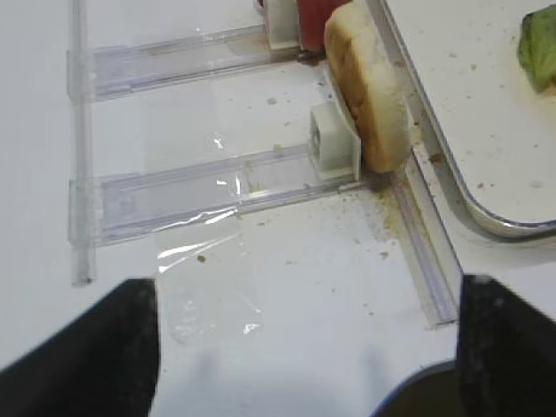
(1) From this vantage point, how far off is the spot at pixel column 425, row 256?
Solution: About 300 mm.
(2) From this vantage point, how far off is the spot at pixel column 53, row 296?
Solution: About 302 mm.
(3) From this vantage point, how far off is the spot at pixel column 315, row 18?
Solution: About 337 mm.
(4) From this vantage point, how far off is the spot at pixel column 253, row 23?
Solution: About 393 mm.
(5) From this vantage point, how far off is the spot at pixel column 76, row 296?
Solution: About 301 mm.
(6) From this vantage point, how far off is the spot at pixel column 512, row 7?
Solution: About 384 mm.
